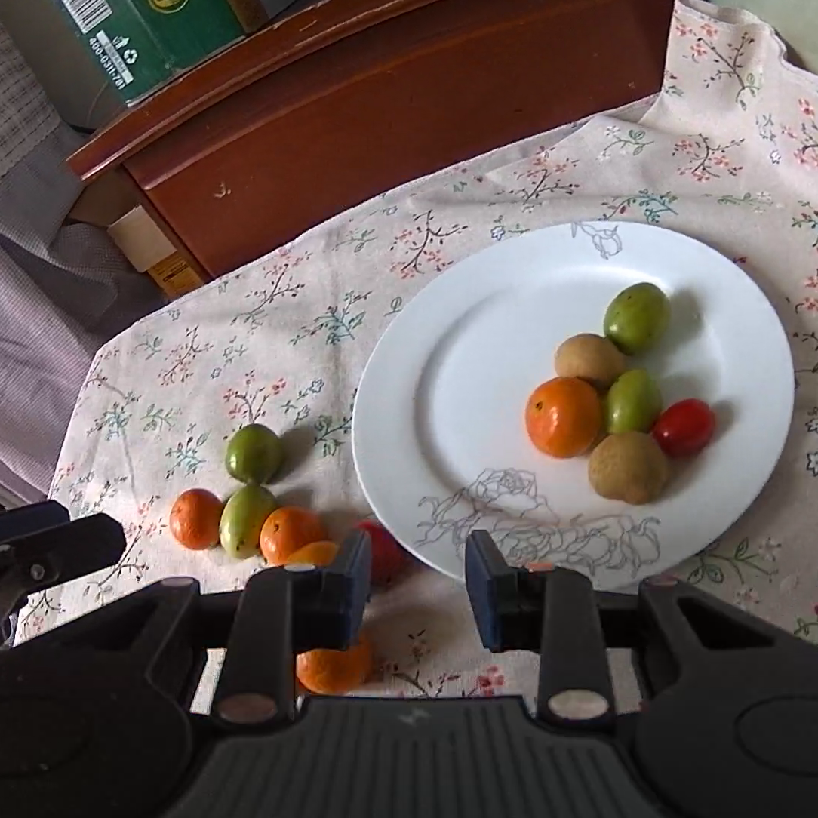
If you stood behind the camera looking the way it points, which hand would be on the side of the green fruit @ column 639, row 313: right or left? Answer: right
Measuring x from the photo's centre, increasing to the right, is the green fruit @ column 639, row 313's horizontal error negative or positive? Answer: positive
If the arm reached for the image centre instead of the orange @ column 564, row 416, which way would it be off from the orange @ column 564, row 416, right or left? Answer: left
